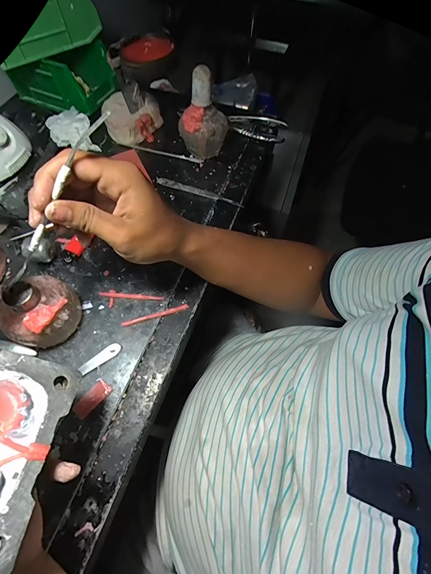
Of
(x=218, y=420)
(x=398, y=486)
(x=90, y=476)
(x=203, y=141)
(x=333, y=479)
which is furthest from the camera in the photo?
(x=203, y=141)

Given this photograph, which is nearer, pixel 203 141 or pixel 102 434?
pixel 102 434

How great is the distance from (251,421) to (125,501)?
0.228 m

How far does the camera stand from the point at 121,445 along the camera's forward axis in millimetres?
286

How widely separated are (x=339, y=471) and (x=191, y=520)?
0.172m

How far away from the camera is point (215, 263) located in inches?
12.74

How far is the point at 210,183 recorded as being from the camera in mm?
449

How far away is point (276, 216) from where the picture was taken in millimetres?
639

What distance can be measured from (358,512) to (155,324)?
250 mm

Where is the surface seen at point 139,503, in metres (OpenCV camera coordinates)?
(-0.101, 0.287, 0.383)

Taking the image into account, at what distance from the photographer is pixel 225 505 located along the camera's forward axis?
283 millimetres

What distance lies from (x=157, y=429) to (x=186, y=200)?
324mm

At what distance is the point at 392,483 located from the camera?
186mm

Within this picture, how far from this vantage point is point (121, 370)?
0.319 metres

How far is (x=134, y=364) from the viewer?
1.062ft

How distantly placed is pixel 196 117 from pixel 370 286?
1.073ft

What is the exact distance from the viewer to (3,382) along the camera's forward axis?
210mm

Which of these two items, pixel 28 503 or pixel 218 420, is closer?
pixel 28 503

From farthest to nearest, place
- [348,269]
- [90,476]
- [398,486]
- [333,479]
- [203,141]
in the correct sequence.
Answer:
[203,141], [348,269], [90,476], [333,479], [398,486]

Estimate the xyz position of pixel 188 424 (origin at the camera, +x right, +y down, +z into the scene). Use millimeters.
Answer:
(-33, 167, 350)

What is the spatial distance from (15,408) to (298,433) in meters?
0.234

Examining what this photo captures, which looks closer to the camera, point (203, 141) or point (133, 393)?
point (133, 393)

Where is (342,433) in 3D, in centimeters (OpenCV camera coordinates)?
(10.5, 12.1, 24.0)
